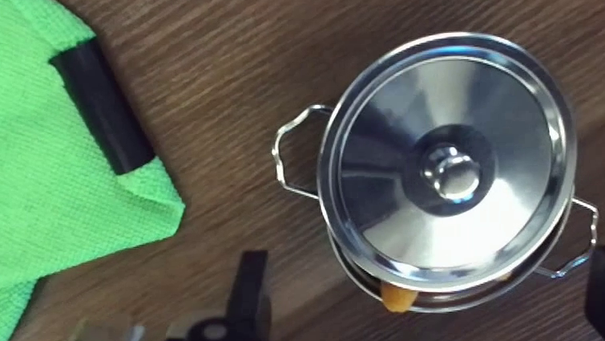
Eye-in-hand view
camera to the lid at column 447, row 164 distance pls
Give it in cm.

Looks like 20.3 centimetres.

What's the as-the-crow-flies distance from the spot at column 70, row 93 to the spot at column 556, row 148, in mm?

178 millimetres

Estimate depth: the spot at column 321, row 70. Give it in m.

0.234 metres.

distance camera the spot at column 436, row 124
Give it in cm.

That's 20.2 centimetres.

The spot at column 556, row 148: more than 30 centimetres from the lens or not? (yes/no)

no

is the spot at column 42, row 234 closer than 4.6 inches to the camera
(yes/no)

no

